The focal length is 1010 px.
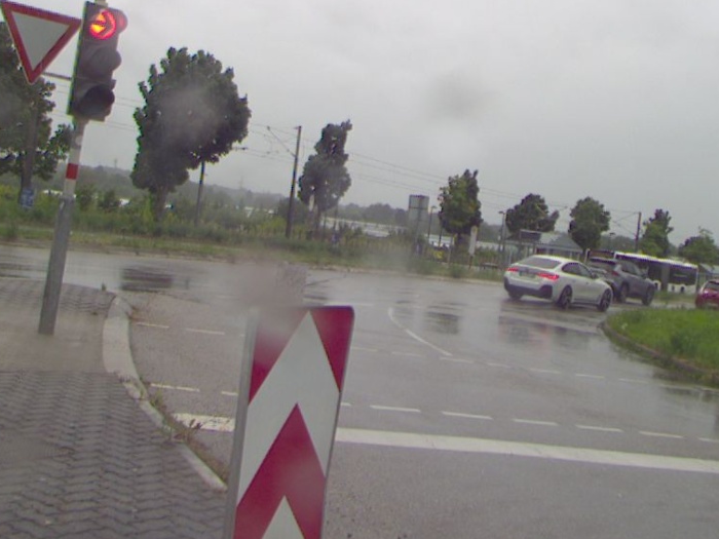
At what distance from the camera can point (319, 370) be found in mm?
11147

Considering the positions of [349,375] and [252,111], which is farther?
[252,111]

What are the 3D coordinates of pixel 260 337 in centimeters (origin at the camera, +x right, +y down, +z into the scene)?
(-130, 85, 1333)

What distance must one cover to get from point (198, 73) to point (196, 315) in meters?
36.6

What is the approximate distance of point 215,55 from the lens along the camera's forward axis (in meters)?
50.8

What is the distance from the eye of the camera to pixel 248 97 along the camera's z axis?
50.6 m

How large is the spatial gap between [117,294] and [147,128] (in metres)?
36.3

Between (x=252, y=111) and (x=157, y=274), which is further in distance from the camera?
(x=252, y=111)

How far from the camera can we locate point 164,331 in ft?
40.8

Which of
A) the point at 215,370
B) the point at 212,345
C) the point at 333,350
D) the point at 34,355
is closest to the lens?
the point at 34,355

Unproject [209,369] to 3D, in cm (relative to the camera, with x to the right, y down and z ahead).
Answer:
(-148, 93, 998)

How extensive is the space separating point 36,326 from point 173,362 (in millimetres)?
1507

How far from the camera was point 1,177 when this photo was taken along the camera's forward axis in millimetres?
60936

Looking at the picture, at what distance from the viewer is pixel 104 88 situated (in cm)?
992

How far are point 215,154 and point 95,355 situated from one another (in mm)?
42908

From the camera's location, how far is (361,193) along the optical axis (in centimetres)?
290

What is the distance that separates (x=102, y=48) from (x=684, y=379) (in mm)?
11797

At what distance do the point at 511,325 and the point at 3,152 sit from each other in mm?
40622

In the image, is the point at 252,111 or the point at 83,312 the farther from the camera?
the point at 252,111

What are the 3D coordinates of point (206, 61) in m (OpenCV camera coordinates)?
(-7.58, -9.92, 49.60)

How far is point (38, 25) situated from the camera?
9.87 m

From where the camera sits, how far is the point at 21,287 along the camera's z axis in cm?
1329

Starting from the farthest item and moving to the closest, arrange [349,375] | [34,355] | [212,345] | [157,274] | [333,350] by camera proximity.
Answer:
[157,274], [333,350], [212,345], [349,375], [34,355]
